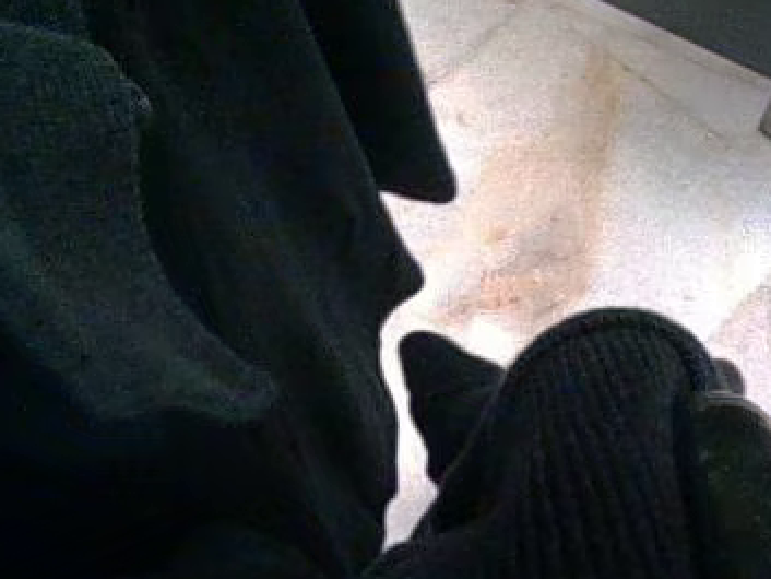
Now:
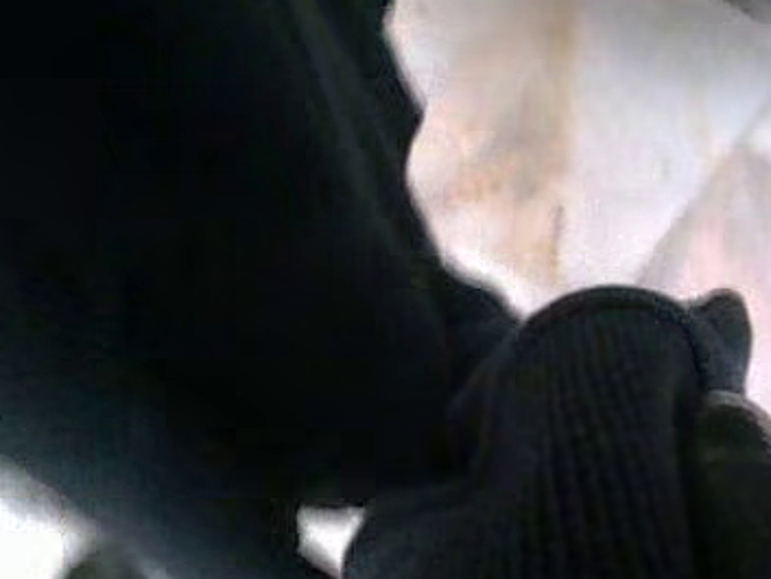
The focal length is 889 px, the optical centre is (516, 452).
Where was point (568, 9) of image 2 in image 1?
[608, 130]
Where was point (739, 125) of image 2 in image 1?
[765, 264]
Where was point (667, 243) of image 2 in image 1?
hidden
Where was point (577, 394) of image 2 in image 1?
on the gripper
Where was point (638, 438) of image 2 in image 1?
on the gripper
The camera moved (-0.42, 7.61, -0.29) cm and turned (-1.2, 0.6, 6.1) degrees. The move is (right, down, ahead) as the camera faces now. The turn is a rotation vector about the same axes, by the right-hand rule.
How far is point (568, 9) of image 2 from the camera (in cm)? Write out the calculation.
In image 1: (608, 130)
Lens distortion: small
Without the rotation = (608, 130) rotated by (1.2, -0.6, -6.1) degrees = (563, 102)
Disparity in y = 102 - 9 = 93 px
Pixels from centre = 102 - 452 = -350 px
Depth = (focal length · move down - pixels from centre · move ahead) / disparity = (889 · 7.61 - (-350) · (-0.29)) / 93 = (6765.29 - 101.5) / 93 = 6663.79 / 93 = 71.7 cm
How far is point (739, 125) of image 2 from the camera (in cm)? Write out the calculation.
In image 1: (765, 264)
Lens distortion: small
Without the rotation = (765, 264) rotated by (1.2, -0.6, -6.1) degrees = (734, 220)
Disparity in y = 220 - 125 = 95 px
Pixels from centre = 220 - 452 = -232 px
Depth = (focal length · move down - pixels from centre · move ahead) / disparity = (889 · 7.61 - (-232) · (-0.29)) / 95 = (6765.29 - 67.28) / 95 = 6698.01 / 95 = 70.5 cm
